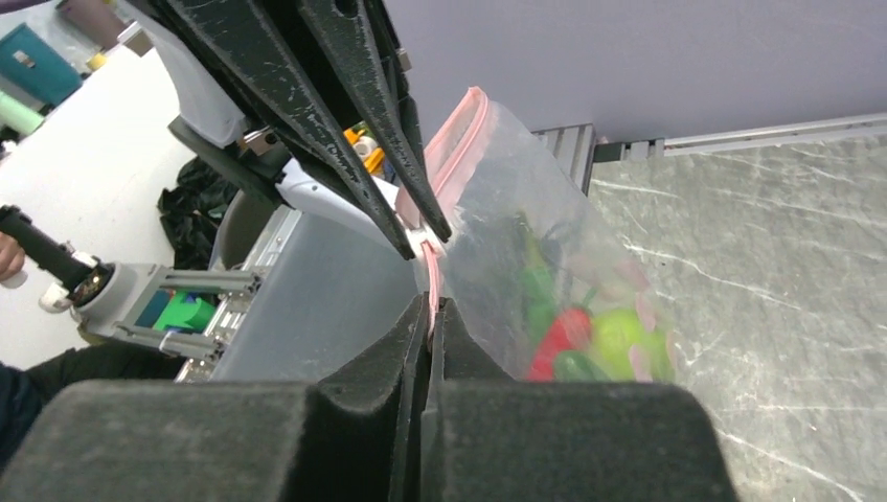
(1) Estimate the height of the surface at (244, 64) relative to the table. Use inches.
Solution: Its height is 15.4 inches.
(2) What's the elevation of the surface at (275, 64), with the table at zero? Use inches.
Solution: It's 15.2 inches up.
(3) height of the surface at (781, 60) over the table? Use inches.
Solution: It's 2.3 inches up.
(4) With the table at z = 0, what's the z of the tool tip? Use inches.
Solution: The tips are 12.4 inches up.
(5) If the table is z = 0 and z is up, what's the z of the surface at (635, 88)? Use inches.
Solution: It's 2.0 inches up.
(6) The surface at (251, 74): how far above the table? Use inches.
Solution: Its height is 15.3 inches.
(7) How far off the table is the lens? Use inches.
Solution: The camera is at 16.9 inches.
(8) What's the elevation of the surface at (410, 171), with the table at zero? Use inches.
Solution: It's 13.5 inches up.
